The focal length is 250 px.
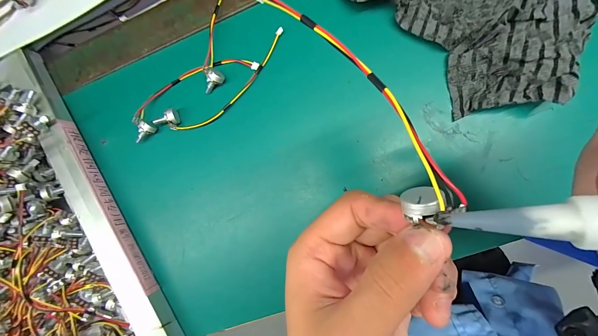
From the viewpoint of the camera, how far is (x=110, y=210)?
264 mm

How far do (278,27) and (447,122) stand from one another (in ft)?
0.616

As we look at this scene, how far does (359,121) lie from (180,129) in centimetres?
18.3

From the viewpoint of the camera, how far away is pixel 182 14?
274 mm

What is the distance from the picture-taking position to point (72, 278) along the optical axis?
0.858ft

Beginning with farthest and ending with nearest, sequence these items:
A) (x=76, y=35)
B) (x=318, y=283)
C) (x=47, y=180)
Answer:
(x=76, y=35), (x=47, y=180), (x=318, y=283)

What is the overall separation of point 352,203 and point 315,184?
0.122 metres

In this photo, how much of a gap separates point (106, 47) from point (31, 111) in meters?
0.101

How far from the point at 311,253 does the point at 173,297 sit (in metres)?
0.218

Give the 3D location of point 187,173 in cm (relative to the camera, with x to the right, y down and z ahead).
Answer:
(-11.9, 0.6, 27.0)

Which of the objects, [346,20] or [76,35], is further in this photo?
[76,35]

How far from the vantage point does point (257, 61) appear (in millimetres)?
258

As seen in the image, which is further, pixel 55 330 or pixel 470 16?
pixel 55 330

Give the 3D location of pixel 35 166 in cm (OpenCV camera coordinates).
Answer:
(-28.0, -0.1, 26.8)

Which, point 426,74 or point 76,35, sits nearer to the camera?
point 426,74

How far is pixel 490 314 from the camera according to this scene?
0.261m

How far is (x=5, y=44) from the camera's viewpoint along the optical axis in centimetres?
29.2

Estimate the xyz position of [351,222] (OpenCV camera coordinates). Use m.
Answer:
(0.027, 0.028, 0.128)

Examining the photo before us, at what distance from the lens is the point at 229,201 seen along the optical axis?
261 millimetres

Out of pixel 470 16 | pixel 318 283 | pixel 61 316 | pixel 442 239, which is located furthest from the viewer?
pixel 61 316

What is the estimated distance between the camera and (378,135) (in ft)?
0.792

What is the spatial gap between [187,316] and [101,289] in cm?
9.3

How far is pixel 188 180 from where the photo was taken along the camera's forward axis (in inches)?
10.60
